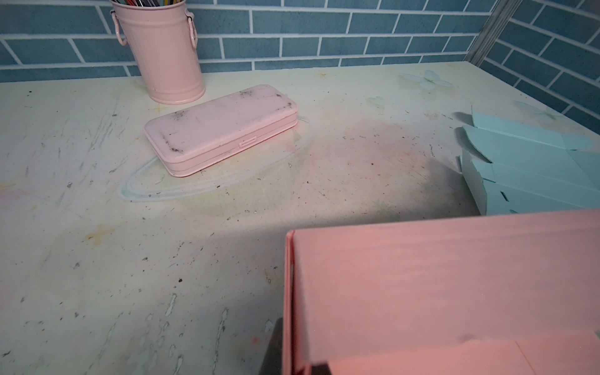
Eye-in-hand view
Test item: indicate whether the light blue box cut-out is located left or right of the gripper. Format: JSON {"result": "right"}
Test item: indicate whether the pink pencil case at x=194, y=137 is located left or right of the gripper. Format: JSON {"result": "left"}
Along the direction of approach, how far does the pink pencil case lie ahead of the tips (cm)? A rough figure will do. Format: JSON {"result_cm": 21}
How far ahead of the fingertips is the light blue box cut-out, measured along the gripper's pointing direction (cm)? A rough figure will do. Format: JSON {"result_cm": 23}
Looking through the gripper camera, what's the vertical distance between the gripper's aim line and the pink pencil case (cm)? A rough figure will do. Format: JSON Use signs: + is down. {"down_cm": -4}
